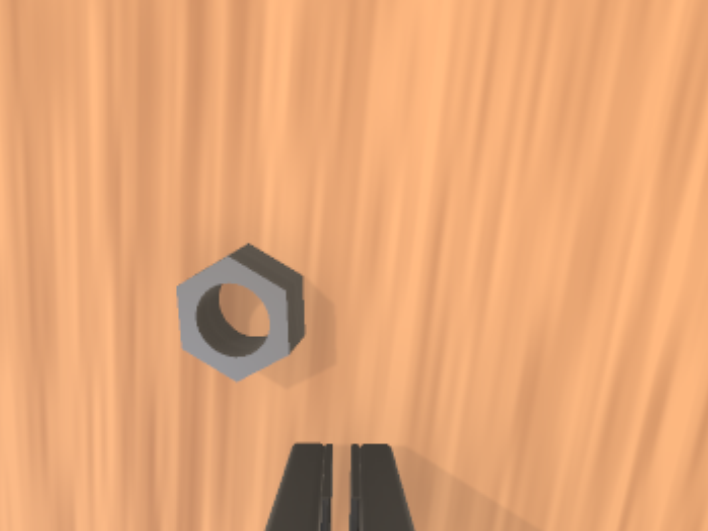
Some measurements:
Q: the depth at the nut at (220, 335) in inches?
A: 4.2 in
Q: Where along the depth axis is point (222, 457), counting from the camera in inches?
A: 4.6 in
Q: How much distance separates the camera from point (256, 503) in inches?
A: 4.7 in
Q: I'd like the distance from the camera to point (1, 284). (Unit: inches)
A: 4.6 in
Q: Given 3 in, is point (88, 329) nearer the camera than that? True or false?
A: False
Q: What is the distance between the camera and point (173, 511) in inches?
A: 4.8 in
Q: Has point (51, 181) got more than 9 in of space between it and the camera? True or false?
A: False
